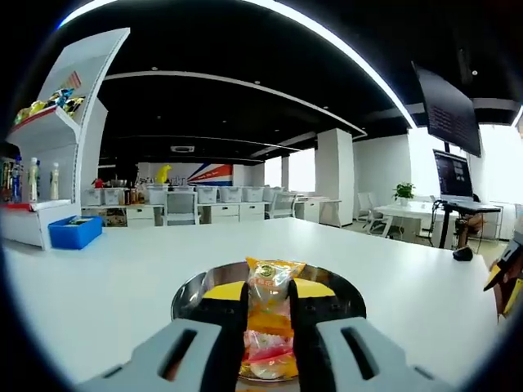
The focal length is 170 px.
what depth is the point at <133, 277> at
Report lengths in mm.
Approx. 276 millimeters

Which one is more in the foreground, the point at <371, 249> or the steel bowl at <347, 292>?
The steel bowl at <347, 292>

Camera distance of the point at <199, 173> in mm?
Approx. 5661 millimeters

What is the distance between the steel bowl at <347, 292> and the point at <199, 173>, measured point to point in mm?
Approx. 6124 millimeters

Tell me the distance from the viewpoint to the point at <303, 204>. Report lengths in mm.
Approx. 2901 millimeters

